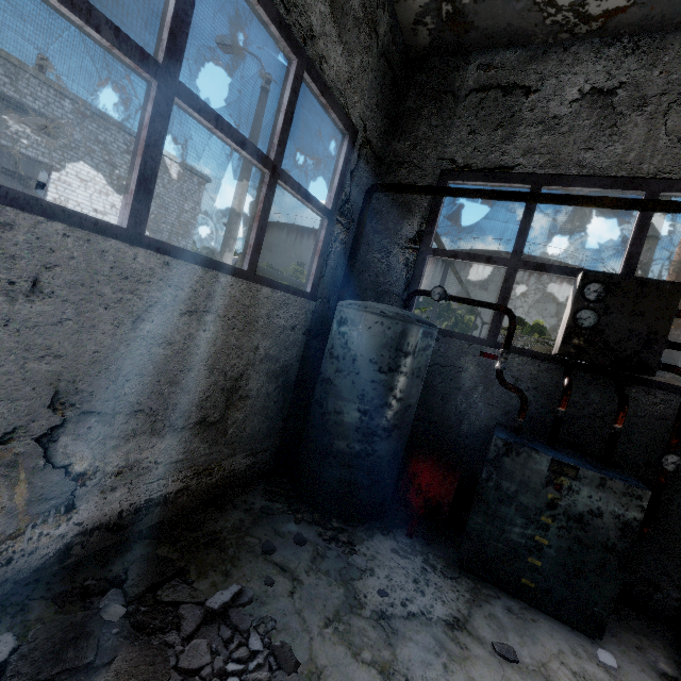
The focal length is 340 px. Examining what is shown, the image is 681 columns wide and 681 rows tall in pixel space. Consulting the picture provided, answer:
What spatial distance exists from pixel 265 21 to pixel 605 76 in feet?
14.4

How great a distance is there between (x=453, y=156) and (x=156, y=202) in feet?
90.0

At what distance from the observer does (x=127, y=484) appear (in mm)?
3039

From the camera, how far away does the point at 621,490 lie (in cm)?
335

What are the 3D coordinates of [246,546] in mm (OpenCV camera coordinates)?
(-953, 2083, 3445)

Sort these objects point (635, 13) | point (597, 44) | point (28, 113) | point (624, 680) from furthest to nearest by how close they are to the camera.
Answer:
point (28, 113)
point (597, 44)
point (635, 13)
point (624, 680)

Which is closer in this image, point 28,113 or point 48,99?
point 48,99

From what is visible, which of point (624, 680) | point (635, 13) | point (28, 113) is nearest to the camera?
point (624, 680)

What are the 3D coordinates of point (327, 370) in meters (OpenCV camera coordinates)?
(-0.18, 0.40, 4.49)

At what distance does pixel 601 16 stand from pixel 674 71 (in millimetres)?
1114

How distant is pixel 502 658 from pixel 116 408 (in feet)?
12.8

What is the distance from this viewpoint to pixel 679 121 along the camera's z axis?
4094 mm

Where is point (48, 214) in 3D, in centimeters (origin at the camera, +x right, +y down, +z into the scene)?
(-181, -78, 211)

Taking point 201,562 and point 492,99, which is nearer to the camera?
point 201,562

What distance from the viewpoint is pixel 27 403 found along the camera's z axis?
2.23 m

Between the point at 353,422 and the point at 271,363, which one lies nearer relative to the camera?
the point at 353,422

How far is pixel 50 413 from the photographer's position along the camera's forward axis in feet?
7.75

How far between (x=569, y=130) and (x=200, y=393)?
575cm

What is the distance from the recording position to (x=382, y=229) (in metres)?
5.68

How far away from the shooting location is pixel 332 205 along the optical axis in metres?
4.82

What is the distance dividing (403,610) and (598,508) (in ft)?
7.17

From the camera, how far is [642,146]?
4238mm

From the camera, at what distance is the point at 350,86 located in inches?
173
